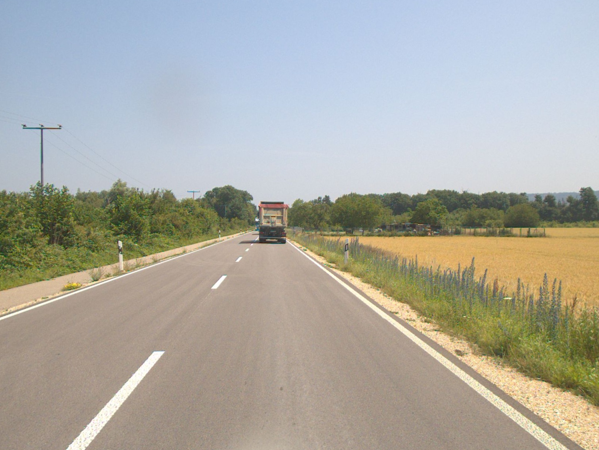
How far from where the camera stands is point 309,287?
53.2ft

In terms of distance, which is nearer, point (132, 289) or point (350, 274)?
point (132, 289)

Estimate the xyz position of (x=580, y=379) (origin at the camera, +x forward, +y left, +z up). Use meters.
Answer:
(6.72, -2.92, -1.53)

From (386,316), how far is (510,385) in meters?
4.58

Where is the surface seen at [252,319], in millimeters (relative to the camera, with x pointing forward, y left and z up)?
(10557, 778, -1485)

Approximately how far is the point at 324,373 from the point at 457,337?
344 centimetres

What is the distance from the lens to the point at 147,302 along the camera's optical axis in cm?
1316

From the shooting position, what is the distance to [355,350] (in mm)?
8047

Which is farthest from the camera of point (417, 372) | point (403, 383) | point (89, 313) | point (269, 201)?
point (269, 201)

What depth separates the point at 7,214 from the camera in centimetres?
2558

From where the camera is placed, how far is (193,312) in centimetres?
1127

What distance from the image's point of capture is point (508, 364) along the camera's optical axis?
7.71 meters

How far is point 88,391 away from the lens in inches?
235

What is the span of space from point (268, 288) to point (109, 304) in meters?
4.27

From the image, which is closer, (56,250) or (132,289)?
(132,289)

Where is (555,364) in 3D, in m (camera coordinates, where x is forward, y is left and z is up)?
(7.26, -2.88, -1.49)

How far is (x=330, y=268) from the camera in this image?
2406 centimetres

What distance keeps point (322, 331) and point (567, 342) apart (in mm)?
3395

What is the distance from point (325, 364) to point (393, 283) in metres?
9.33

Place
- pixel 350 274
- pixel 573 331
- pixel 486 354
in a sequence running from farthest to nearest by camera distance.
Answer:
pixel 350 274 > pixel 573 331 > pixel 486 354

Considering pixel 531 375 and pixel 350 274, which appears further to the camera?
pixel 350 274

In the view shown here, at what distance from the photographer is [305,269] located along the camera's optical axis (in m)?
23.2

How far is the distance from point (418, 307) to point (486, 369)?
222 inches
